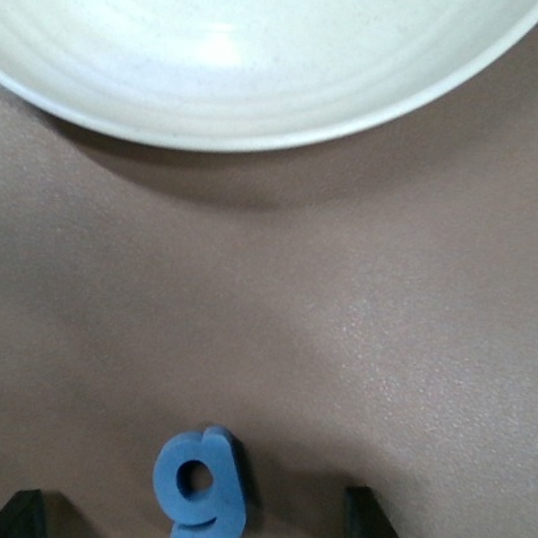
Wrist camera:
Could you work out how far sideways the hand must move to line up with the cream plate seen at (226, 71)? -> right: 1.0 cm
